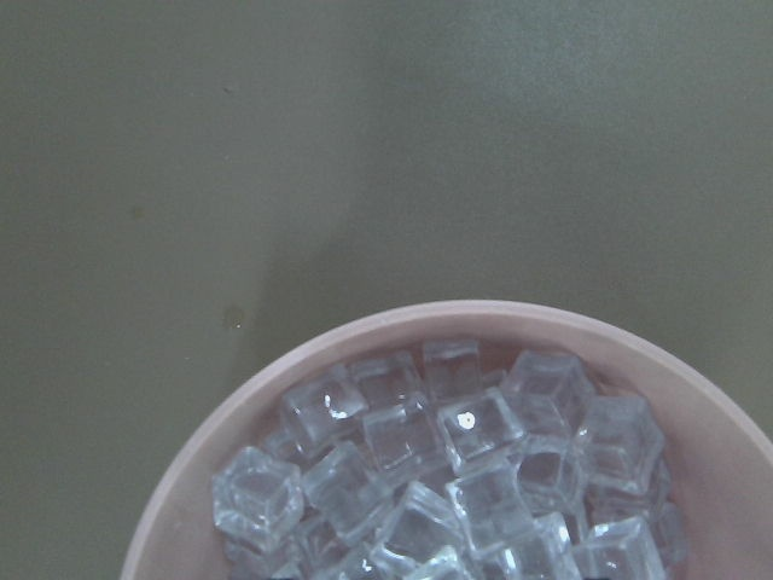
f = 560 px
<question>In photo terms, if a rope tied to the ice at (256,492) is pulled rightwards, does the ice move away from the centre or toward the centre?
[A] away from the centre
[B] toward the centre</question>
<answer>B</answer>
<question>Which way should a virtual pan shift the view, right or left, so that the pale pink round bowl at (718,452) drifts toward the edge?
[A] right
[B] left</question>
<answer>B</answer>
